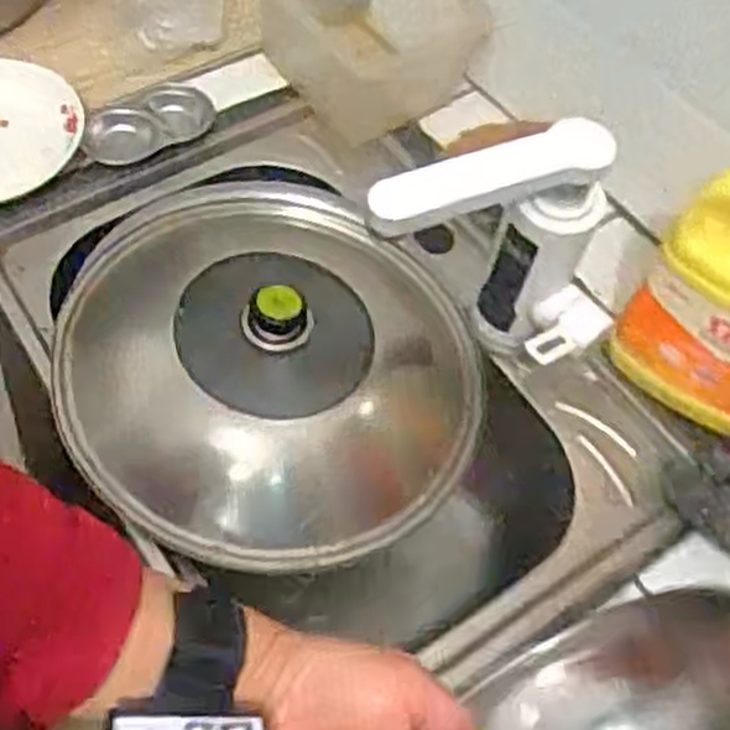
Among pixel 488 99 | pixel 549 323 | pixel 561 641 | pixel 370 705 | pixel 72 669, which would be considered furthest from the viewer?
pixel 488 99

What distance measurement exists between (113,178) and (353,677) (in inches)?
21.63

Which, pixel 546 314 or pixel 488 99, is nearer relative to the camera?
pixel 546 314

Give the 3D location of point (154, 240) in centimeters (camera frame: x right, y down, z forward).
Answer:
(-18.7, -11.0, 82.2)

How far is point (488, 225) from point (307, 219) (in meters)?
0.163

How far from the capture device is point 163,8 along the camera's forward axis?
952 mm

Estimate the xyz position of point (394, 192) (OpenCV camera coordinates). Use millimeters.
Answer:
(18, -113, 619)

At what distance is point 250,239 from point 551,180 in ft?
0.953

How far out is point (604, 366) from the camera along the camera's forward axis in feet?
2.756

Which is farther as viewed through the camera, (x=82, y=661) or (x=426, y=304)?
(x=426, y=304)

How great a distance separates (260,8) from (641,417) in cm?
54.7

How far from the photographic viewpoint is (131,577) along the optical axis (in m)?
0.430

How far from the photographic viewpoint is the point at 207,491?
2.507ft

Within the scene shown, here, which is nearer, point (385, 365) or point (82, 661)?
point (82, 661)

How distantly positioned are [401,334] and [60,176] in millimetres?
343

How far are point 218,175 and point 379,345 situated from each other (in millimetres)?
229

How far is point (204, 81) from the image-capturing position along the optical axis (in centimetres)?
92.4

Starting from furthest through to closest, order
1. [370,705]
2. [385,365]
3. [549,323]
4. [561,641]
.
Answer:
[385,365] → [549,323] → [561,641] → [370,705]

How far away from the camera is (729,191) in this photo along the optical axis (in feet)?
2.172

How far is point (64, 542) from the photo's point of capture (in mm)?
424

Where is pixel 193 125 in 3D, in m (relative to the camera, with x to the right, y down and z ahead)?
(-0.168, -0.235, 0.904)

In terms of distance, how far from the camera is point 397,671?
0.462 m

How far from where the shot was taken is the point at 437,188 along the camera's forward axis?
621mm
